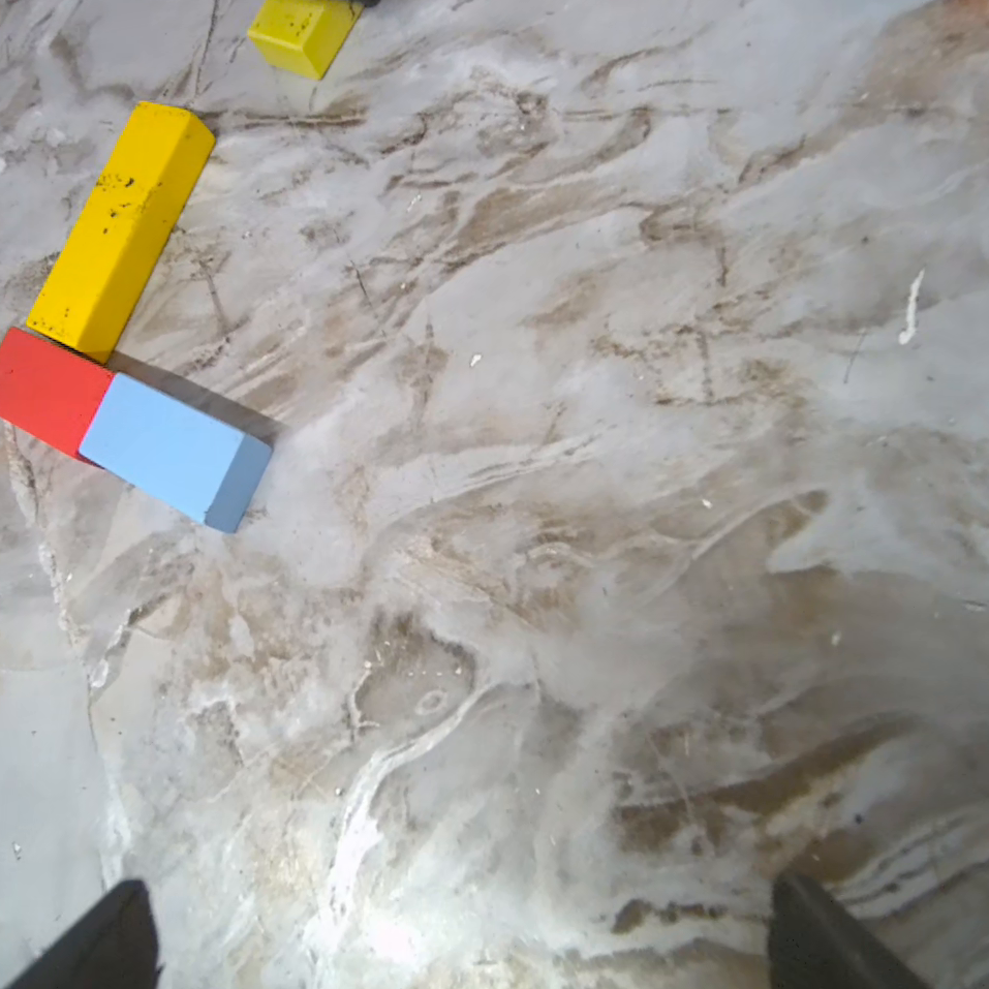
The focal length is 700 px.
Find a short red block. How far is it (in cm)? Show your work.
Location: (42, 388)
Edge pixels: (25, 431), (64, 348)
Size in the image = sqrt((64 - 25)^2 + (431 - 348)^2) = 92 px
Physical size ≈ 3.0 cm
Depth = focal length * physical size / size in the image = 700 * 3.0 / 92 = 22.8 cm
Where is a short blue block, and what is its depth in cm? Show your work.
Location: (153, 439)
Edge pixels: (153, 495), (196, 409)
Size in the image = sqrt((196 - 153)^2 + (495 - 409)^2) = 96 px
Physical size ≈ 2.8 cm
Depth = focal length * physical size / size in the image = 700 * 2.8 / 96 = 20.4 cm
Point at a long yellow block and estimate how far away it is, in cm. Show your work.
Location: (98, 276)
Edge pixels: (64, 344), (181, 110)
Size in the image = sqrt((181 - 64)^2 + (344 - 110)^2) = 262 px
Physical size ≈ 8.9 cm
Depth = focal length * physical size / size in the image = 700 * 8.9 / 262 = 23.8 cm
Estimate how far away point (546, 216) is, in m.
0.21
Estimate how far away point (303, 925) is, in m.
0.18
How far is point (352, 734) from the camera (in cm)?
19.0
